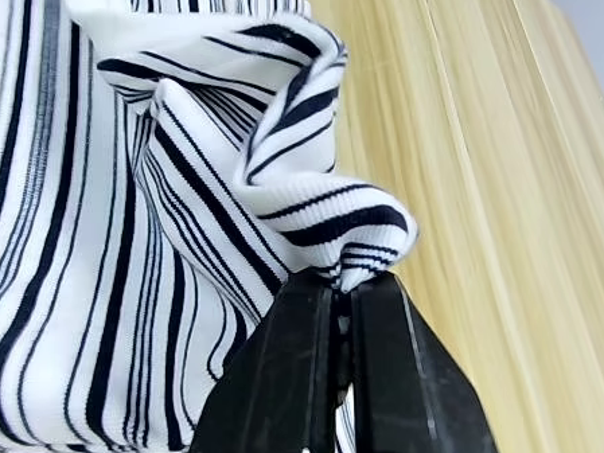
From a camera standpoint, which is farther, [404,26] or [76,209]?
[404,26]

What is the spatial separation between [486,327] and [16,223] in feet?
0.870

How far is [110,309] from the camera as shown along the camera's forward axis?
154 millimetres

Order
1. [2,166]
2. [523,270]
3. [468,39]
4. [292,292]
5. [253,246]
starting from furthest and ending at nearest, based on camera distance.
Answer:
[468,39] > [523,270] > [2,166] > [253,246] > [292,292]

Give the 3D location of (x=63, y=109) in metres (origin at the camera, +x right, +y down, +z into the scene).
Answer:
(-0.092, -0.045, 0.174)

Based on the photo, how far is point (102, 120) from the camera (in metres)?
0.178

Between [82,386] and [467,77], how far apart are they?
0.428 m

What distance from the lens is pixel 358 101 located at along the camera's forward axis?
30.3cm

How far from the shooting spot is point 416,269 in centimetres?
25.9

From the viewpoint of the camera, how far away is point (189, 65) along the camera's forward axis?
5.13 inches

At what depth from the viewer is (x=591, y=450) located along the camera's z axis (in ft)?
0.907

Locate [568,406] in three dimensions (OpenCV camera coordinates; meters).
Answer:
(0.202, 0.137, 0.285)

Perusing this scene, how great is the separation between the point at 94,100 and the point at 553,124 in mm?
536

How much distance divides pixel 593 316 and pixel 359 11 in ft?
1.173

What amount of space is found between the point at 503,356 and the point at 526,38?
52.9 cm

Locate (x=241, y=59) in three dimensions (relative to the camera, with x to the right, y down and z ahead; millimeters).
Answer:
(-15, -43, 110)

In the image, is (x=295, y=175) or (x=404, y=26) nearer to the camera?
(x=295, y=175)

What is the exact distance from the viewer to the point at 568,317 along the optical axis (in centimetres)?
33.7

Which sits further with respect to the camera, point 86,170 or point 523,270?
point 523,270

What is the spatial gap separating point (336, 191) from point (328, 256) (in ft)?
0.040

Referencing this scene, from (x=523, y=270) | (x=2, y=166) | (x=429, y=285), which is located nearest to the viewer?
(x=2, y=166)

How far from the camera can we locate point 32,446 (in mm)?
129

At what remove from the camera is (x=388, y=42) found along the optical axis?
36.2 cm
